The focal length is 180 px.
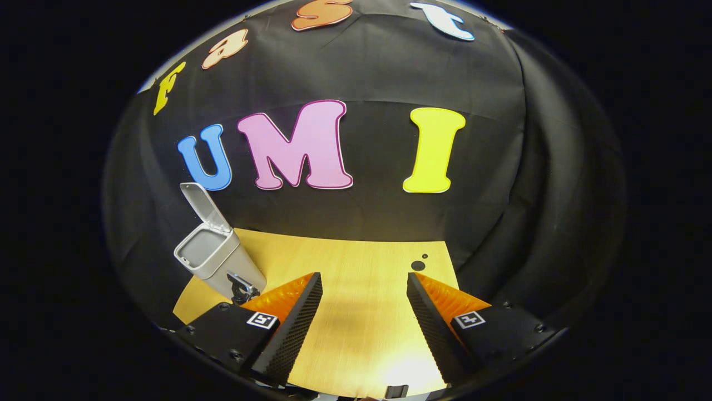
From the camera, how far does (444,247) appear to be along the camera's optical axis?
0.652 meters

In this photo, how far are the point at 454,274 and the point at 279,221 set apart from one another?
736mm

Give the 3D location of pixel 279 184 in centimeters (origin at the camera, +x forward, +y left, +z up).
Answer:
(58.8, 27.5, 8.4)

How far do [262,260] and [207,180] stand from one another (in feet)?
1.635

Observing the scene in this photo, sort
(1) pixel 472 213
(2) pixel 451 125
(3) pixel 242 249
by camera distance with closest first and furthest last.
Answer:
(2) pixel 451 125, (3) pixel 242 249, (1) pixel 472 213

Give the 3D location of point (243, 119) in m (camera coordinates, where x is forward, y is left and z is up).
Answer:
(0.435, 0.371, 0.318)

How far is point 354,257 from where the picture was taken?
662 millimetres

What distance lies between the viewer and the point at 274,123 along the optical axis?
445 millimetres

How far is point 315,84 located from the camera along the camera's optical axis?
365 mm

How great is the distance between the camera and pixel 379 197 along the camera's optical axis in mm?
578

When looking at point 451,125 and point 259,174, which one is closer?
point 451,125

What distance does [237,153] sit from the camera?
20.44 inches

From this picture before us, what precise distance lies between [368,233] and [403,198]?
0.737 ft

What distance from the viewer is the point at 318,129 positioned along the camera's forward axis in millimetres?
450

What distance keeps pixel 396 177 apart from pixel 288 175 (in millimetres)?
351

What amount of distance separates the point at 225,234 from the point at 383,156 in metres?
0.558

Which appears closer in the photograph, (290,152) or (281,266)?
(290,152)

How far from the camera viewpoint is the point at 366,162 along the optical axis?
1.646 ft

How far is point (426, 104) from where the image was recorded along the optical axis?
1.218 feet

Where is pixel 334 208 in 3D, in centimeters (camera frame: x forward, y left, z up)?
(63.1, 8.2, -1.4)

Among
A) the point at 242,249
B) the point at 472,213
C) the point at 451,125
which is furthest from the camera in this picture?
the point at 472,213

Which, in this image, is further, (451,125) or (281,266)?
(281,266)

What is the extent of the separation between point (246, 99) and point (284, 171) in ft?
1.048
